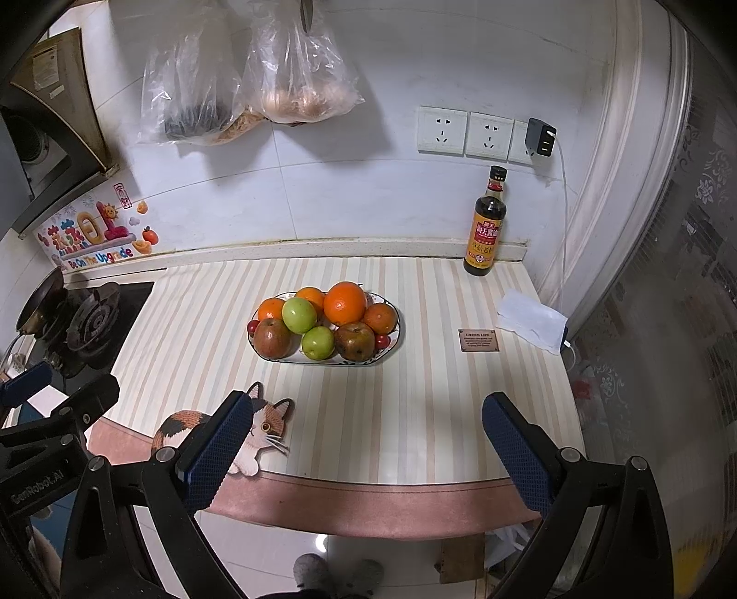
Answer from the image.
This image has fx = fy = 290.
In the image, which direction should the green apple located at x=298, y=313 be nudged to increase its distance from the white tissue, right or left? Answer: left
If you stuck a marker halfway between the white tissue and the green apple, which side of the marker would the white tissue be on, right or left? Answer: right
